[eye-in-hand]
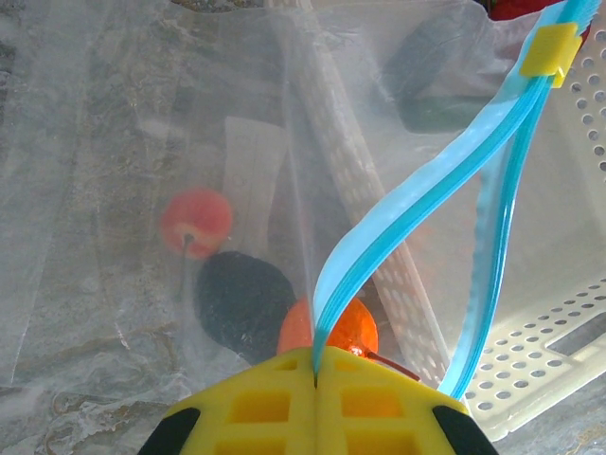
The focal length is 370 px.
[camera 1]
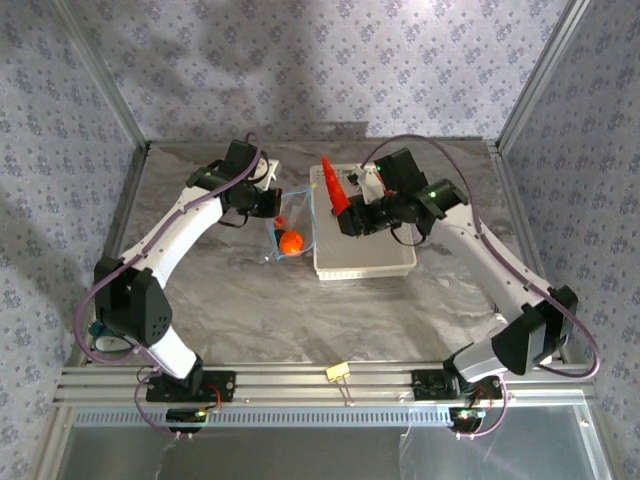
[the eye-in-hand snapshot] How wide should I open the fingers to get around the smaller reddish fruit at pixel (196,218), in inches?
Close to 1.8 inches.
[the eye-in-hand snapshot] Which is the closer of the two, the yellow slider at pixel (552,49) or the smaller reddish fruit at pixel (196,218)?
The yellow slider, it seems.
